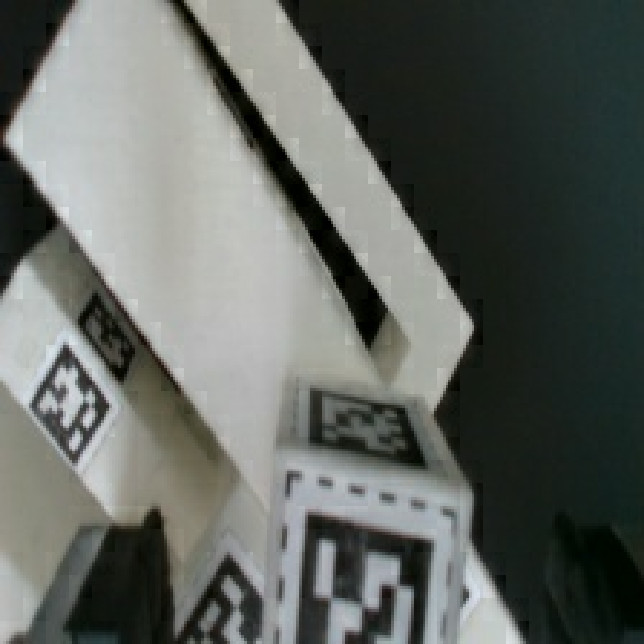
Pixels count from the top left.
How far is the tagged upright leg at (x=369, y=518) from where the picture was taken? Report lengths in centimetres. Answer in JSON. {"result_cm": 6.5}
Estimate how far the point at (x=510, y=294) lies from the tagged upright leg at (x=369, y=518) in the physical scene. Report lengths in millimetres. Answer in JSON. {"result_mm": 175}
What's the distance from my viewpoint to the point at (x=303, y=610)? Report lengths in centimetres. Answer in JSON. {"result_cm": 6.6}
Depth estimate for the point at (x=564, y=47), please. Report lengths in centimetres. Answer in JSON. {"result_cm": 20.3}
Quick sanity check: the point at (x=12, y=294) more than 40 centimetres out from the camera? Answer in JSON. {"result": false}
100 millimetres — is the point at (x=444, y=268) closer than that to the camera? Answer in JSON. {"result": false}
